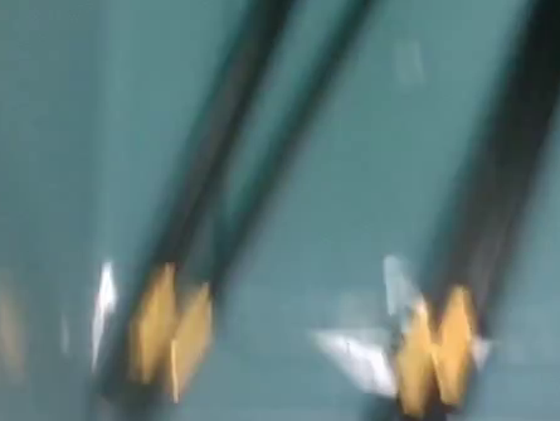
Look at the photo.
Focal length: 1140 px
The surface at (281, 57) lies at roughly 11.5 inches from the camera.
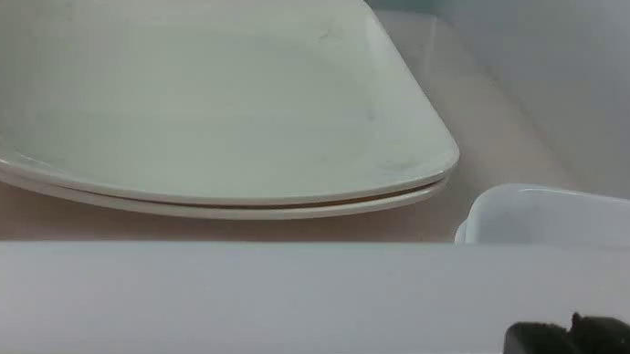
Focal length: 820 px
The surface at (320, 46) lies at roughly 20.0 inches from the camera.
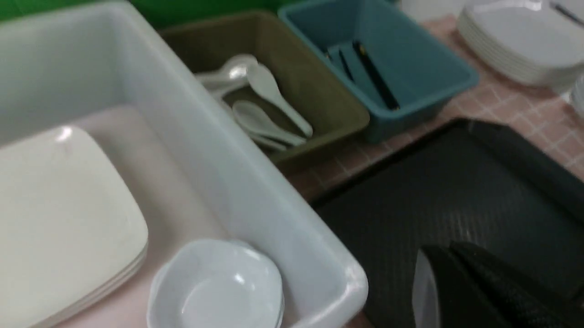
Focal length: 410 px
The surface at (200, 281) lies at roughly 17.8 inches from the camera.
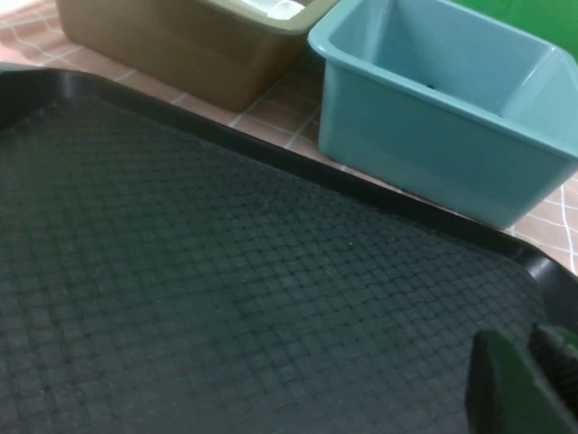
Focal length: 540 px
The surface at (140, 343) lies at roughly 10.3 inches from the camera.
